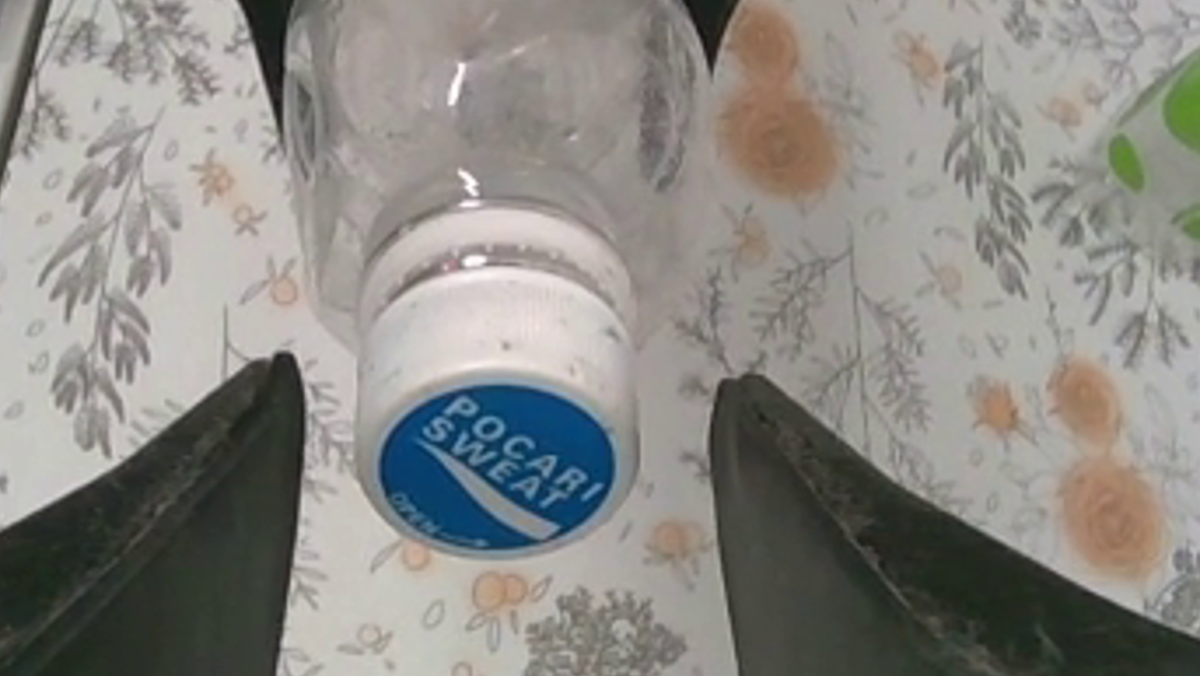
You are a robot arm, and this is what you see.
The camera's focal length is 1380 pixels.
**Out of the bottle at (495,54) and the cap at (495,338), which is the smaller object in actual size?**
the cap

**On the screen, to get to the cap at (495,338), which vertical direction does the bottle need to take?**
down

